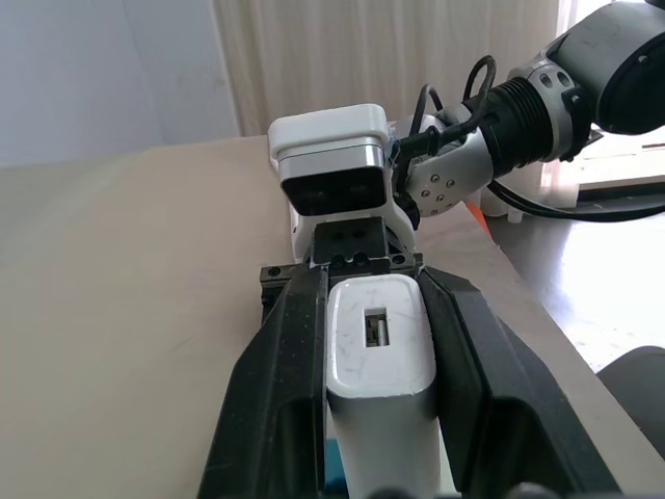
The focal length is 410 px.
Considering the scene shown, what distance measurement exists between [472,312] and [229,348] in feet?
0.634

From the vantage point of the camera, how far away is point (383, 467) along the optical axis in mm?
82

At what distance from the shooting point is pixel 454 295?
0.078m

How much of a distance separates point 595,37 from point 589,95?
3.7 centimetres

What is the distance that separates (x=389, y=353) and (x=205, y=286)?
246mm

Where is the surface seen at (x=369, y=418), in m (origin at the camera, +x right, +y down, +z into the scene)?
(0.007, 0.030, 0.074)

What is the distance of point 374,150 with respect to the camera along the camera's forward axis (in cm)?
16.0

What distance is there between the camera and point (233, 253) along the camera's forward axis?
337mm

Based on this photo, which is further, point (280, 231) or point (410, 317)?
point (280, 231)

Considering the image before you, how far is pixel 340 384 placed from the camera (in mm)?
73

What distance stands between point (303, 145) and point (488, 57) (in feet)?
0.531

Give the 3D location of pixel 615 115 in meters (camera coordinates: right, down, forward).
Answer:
(0.175, -0.083, 0.249)

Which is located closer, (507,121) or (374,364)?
(374,364)

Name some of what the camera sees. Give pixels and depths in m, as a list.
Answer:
- white charger (381, 352): 0.077 m

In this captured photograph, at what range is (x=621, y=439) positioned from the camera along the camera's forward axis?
6.68 inches

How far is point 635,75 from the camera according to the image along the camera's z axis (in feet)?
0.769

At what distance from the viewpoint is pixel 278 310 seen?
0.079 meters

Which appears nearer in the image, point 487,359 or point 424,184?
point 487,359
